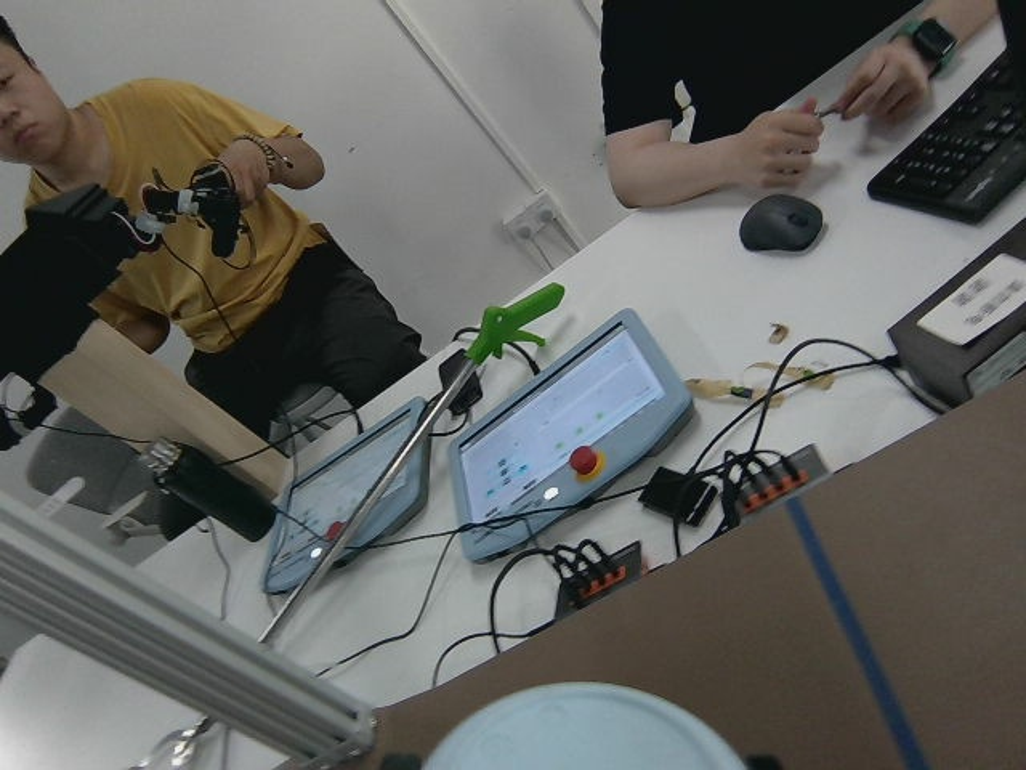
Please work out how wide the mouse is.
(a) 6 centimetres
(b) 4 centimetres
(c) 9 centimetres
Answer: (c)
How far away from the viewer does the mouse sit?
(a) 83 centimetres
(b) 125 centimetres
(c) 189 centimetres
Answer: (a)
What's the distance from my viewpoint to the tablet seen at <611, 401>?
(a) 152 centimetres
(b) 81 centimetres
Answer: (b)
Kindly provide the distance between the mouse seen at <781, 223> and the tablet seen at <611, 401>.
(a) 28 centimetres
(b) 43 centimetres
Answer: (a)
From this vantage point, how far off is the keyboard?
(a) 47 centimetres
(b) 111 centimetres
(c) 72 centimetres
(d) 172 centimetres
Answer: (c)
